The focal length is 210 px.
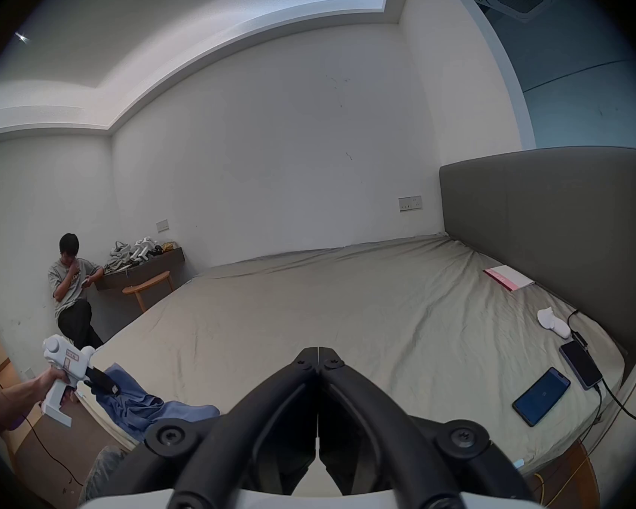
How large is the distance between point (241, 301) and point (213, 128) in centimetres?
142.5

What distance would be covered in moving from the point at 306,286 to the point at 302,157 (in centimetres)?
94.9

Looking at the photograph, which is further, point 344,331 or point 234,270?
point 234,270

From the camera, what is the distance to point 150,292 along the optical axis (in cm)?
131.7

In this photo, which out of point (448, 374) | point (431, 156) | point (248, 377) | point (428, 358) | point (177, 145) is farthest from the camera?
point (177, 145)

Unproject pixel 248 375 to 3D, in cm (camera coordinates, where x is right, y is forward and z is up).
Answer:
(-18.7, 48.7, -32.2)

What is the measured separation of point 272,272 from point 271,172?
741 millimetres

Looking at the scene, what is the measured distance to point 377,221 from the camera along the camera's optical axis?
148.7cm

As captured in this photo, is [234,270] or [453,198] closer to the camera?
[453,198]

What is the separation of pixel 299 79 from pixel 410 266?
1.521 m

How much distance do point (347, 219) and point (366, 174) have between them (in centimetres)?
35.0

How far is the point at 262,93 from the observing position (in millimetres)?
1299

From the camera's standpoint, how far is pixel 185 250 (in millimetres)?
1741

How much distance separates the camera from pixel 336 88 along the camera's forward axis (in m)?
1.241

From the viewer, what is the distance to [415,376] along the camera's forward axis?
390 mm

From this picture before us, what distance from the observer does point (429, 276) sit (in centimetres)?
83.1

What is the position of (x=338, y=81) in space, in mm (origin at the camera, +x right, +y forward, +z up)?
(151, 1223, 1272)

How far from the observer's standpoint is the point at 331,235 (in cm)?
155.5

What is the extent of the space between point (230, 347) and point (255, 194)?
1.204 m

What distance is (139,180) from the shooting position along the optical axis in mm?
1595

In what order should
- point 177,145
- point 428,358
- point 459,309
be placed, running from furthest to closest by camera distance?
point 177,145, point 459,309, point 428,358

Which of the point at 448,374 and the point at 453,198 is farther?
the point at 453,198

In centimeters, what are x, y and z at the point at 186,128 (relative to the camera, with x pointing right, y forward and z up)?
(-115.1, 141.9, 111.4)
